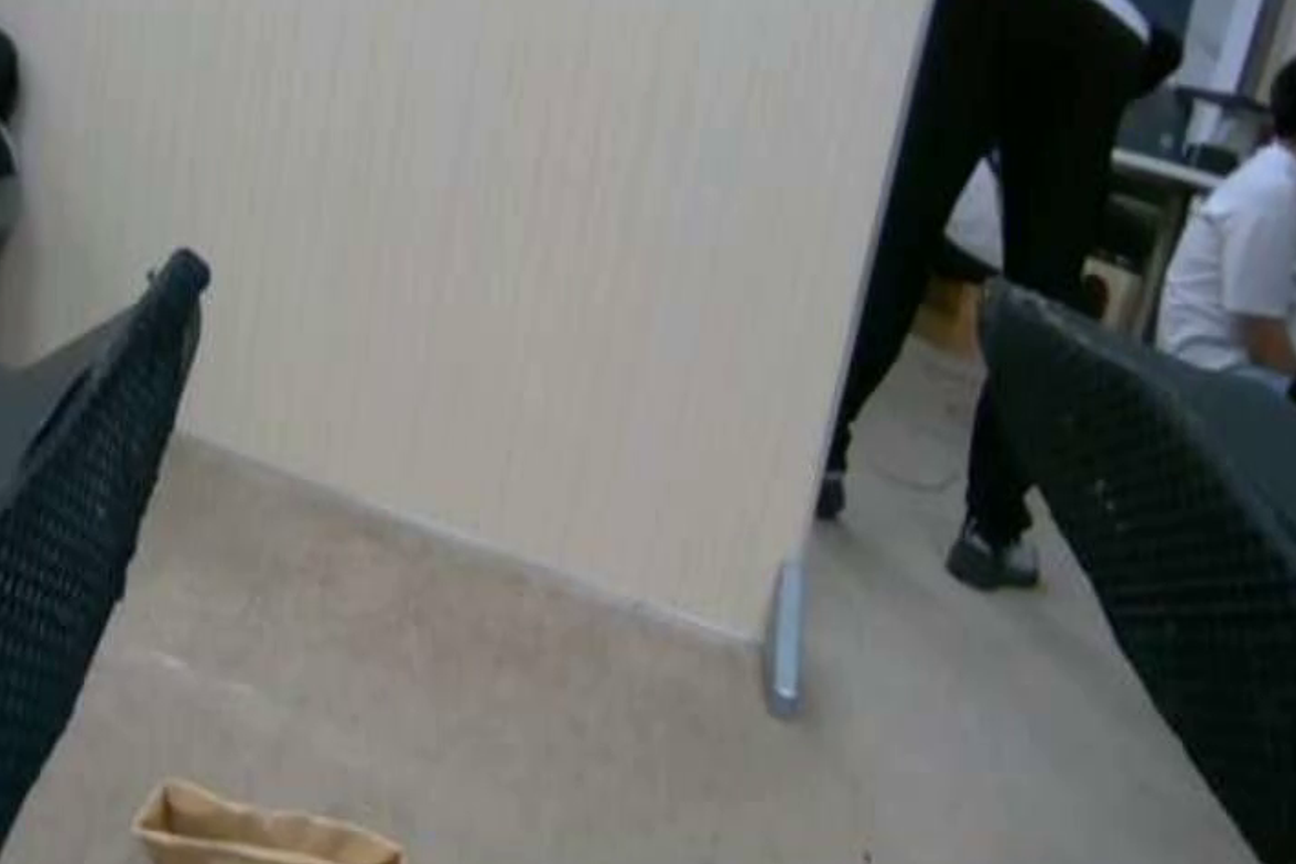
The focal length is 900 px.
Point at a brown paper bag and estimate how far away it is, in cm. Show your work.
Position in the image: (209, 842)
Endpoints: (140, 841), (356, 826)
Size in the image = √((356 − 140)² + (841 − 826)²) = 217 px
Real size ≈ 15.9 cm
Distance from the camera = focal length × real size ÷ size in the image = 900 × 15.9 ÷ 217 = 65.9 cm
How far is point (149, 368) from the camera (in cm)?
10.4
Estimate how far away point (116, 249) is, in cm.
131.3
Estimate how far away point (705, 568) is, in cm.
129.2
